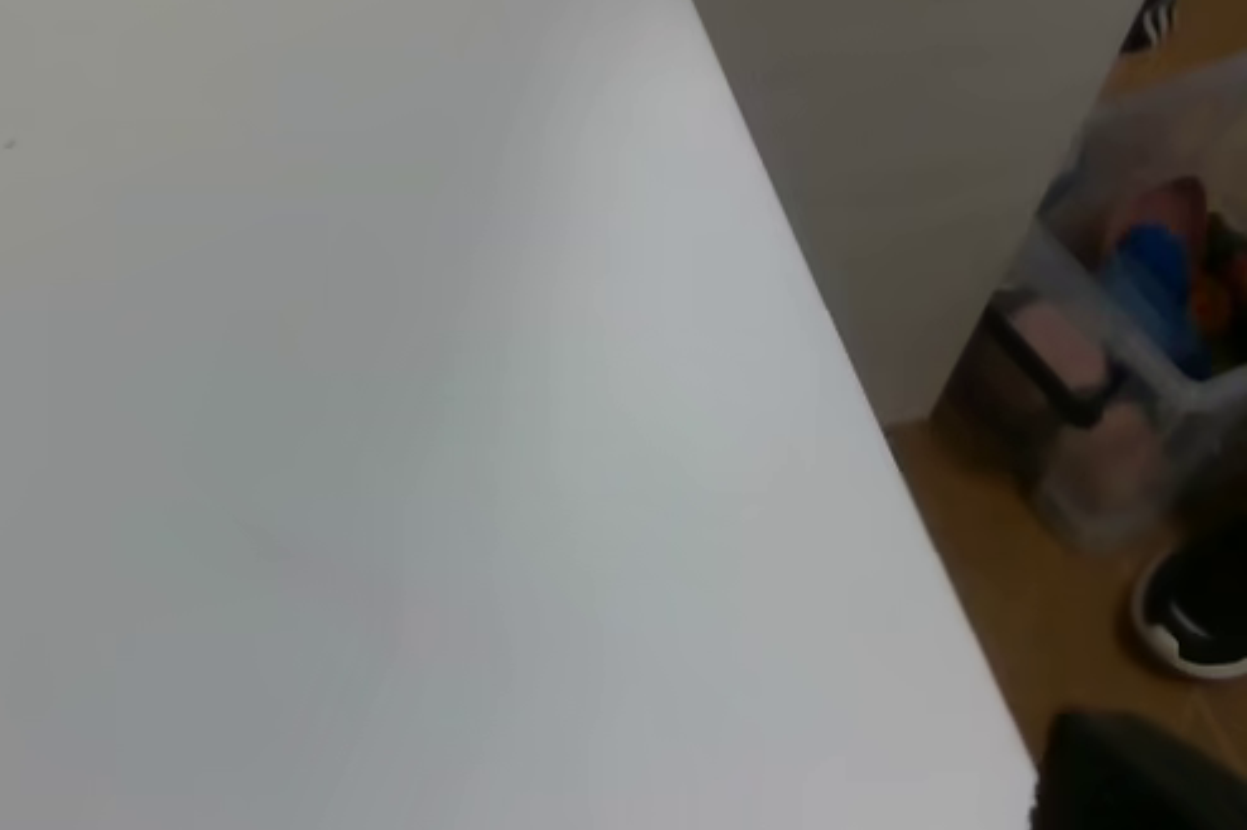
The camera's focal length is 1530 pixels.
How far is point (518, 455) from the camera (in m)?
0.444
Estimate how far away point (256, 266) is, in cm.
48.1
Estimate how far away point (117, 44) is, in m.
0.537
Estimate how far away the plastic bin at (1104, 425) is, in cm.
137.0
